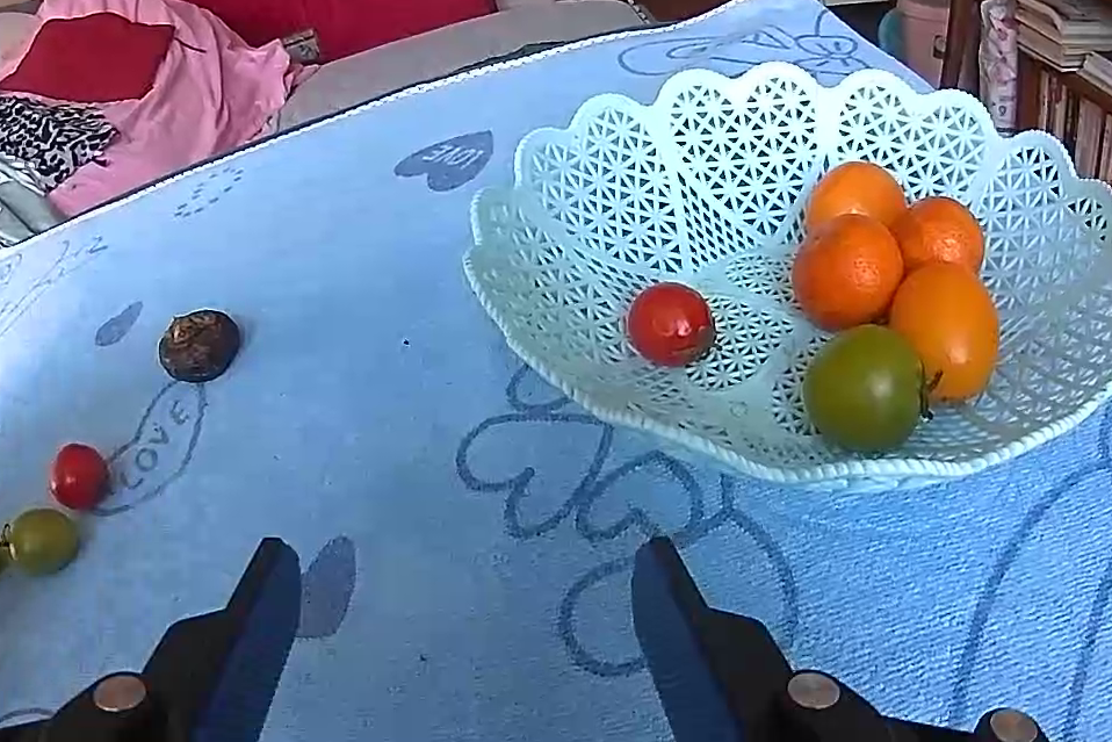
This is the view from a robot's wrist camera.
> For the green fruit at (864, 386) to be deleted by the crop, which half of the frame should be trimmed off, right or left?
right
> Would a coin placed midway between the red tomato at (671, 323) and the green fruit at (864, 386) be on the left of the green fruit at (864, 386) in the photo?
yes
